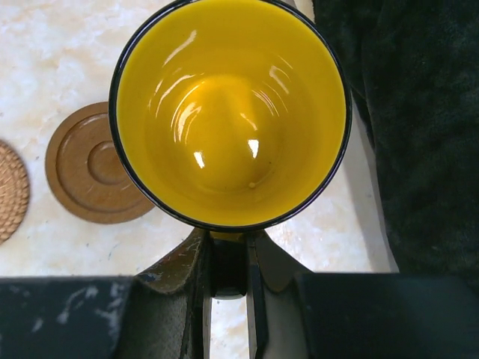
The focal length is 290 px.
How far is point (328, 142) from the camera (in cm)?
11.1
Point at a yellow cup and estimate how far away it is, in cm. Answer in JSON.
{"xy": [230, 108], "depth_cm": 13.9}
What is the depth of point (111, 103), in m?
0.099
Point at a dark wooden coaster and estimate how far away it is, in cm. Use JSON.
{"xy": [88, 181], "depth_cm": 25.5}
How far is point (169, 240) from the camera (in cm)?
26.5
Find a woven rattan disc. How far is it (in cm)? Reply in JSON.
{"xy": [13, 177], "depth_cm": 25.2}
